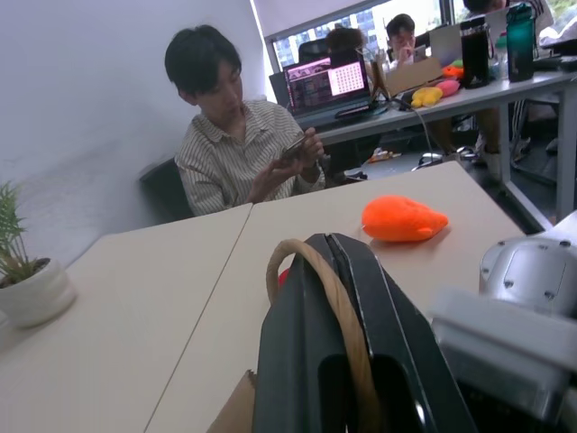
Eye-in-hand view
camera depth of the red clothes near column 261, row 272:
not visible
seated person position in the image:
column 235, row 135
point column 397, row 200 observed depth:
49.2 cm
